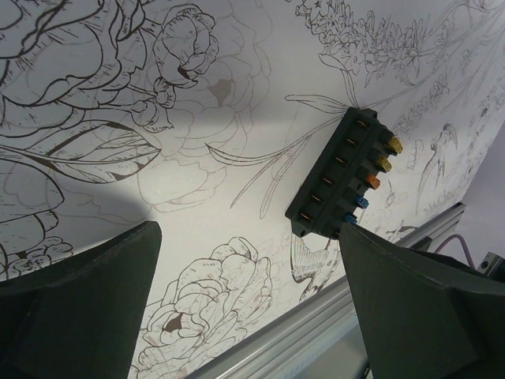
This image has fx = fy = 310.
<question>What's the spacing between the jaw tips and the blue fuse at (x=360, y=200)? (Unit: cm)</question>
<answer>11.7 centimeters.</answer>
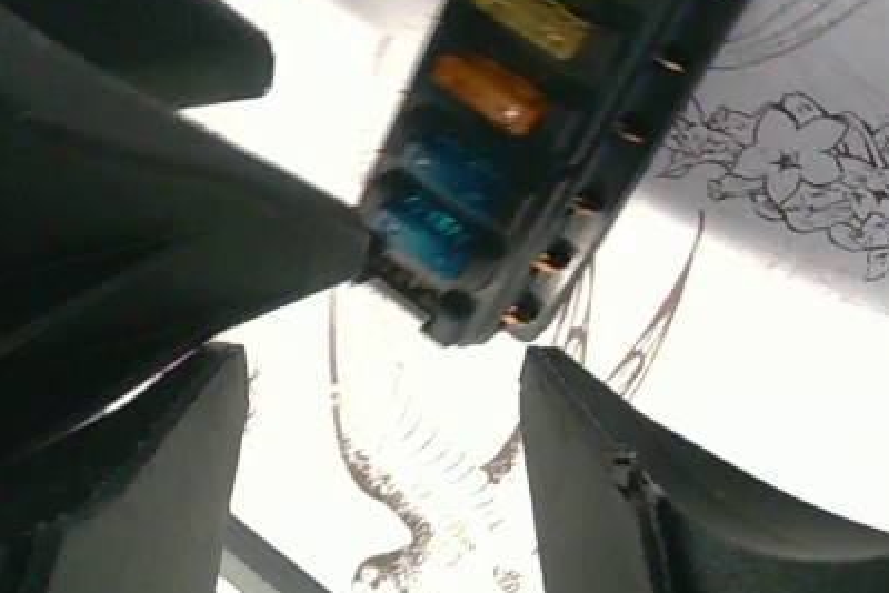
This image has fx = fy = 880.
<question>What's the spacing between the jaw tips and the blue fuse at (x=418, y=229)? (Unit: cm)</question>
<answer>3.1 centimeters.</answer>
